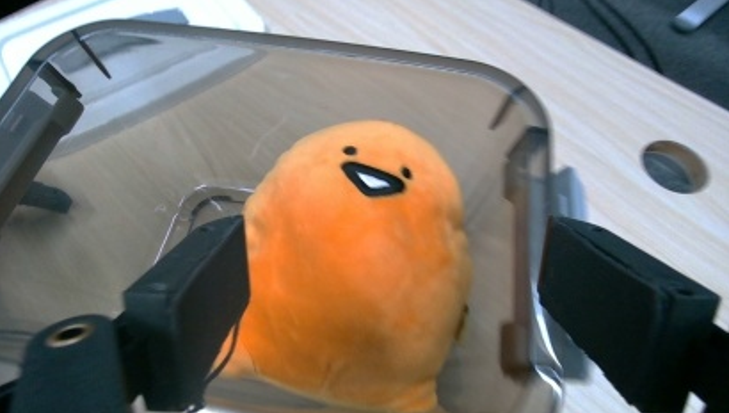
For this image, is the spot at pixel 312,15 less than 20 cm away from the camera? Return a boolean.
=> False
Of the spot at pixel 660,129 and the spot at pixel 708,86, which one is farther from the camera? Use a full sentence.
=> Of the spot at pixel 708,86 and the spot at pixel 660,129, the camera is farther from the spot at pixel 708,86.
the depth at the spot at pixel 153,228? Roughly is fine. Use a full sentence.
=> The range from the camera to the spot at pixel 153,228 is 28 cm.
